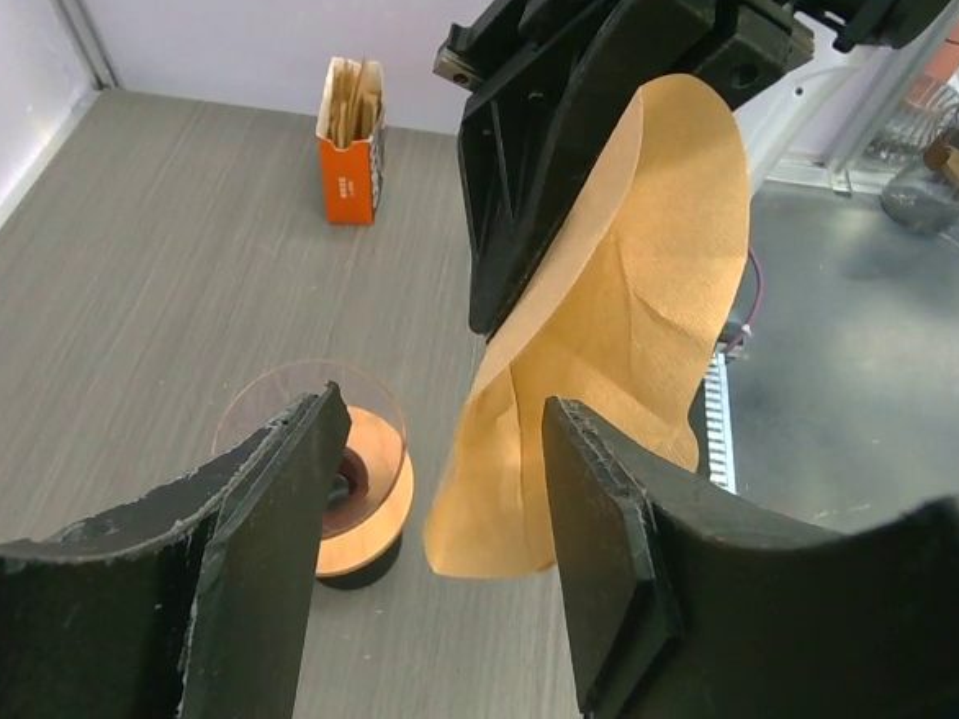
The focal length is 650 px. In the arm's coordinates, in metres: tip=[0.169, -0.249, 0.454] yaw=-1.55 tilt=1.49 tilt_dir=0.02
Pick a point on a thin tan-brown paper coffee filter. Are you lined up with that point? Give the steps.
Thin tan-brown paper coffee filter: at (619, 318)
Where the gripper would land, going straight down: (443, 667)
Offset right in the picture ≈ 0.044 m
Offset up in the picture ≈ 0.022 m
Picture right, in the arm's axes = (cos(yaw), sin(yaw)) = (cos(-1.55), sin(-1.55)) = (0.021, -1.000)
Picture up, in the arm's axes = (-sin(yaw), cos(yaw)) = (1.000, 0.021)
Move = offset right · picture right + offset up · picture up = 0.044 · (0.021, -1.000) + 0.022 · (1.000, 0.021) = (0.023, -0.044) m
Target = tip + move = (0.169, -0.249) + (0.023, -0.044) = (0.192, -0.293) m
Distance to move = √(0.023² + (-0.044)²) = 0.050 m
Lined up (within 0.02 m)? 0.050 ≥ 0.02, so no
